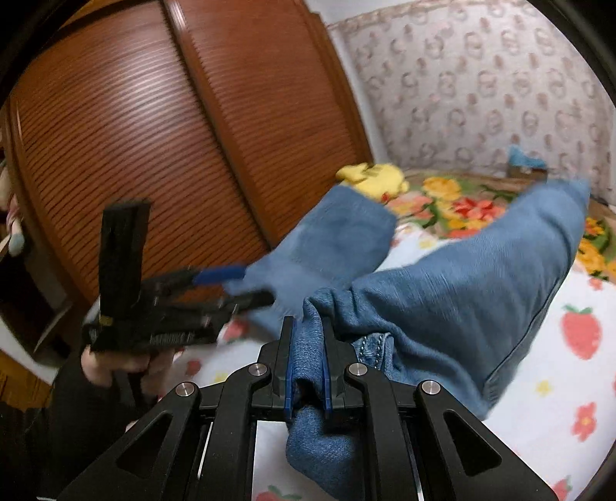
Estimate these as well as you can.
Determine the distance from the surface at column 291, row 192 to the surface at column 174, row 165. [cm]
Somewhere around 44.2 cm.
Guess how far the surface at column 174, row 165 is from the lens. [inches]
I'd say 24.9 in.
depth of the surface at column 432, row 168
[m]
It's 1.707 m away.
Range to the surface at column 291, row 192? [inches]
It's roughly 35.7 in from the lens.
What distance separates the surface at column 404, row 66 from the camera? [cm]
132.4 cm from the camera.
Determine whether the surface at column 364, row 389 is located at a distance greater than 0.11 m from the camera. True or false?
false
